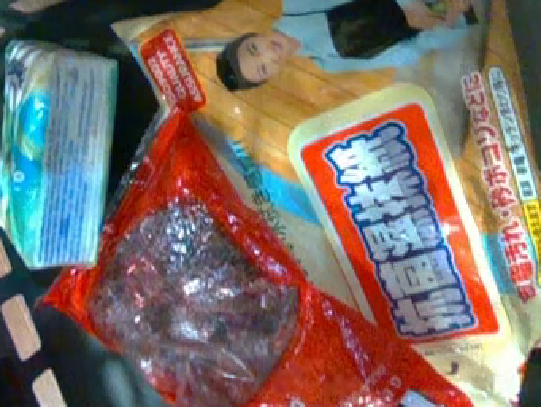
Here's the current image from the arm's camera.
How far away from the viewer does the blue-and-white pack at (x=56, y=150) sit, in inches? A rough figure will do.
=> 7 in.
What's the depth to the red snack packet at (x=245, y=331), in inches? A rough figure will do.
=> 7 in.
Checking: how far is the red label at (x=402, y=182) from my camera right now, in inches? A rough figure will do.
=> 7 in.
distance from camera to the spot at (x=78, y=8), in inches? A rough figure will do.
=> 8 in.
